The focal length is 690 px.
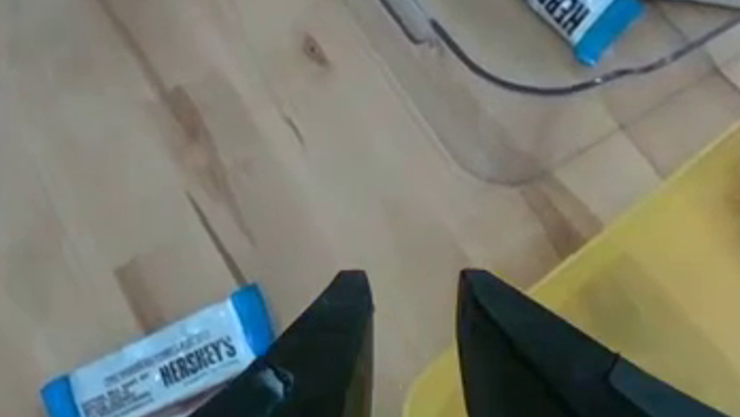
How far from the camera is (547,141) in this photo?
30.4 centimetres

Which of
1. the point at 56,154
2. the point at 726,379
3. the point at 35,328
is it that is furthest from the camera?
the point at 56,154

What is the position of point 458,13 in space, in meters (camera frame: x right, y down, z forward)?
(0.042, -0.093, 0.327)

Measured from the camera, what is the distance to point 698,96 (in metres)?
0.31

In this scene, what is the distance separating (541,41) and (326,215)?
0.422ft

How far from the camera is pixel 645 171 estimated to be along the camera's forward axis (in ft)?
0.97

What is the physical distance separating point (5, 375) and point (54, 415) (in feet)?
0.11

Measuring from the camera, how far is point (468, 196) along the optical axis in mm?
298

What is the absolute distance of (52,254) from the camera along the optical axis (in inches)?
11.85

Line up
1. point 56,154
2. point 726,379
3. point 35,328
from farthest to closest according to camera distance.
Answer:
point 56,154, point 35,328, point 726,379

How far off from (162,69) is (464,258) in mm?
168

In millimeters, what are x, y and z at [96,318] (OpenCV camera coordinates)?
(-115, 46, 291)

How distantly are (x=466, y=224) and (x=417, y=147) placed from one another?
0.134ft

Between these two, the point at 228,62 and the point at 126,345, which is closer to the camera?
the point at 126,345

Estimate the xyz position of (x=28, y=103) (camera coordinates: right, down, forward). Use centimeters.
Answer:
(-16.3, -5.0, 32.6)

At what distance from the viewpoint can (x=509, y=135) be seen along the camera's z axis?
1.003ft

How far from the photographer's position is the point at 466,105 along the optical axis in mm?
312

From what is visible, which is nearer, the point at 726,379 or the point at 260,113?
the point at 726,379

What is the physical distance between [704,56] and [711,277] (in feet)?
0.34

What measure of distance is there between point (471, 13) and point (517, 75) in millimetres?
39

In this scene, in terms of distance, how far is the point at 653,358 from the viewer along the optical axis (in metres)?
0.27

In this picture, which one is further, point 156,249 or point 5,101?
point 5,101

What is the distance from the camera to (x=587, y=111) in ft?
1.01
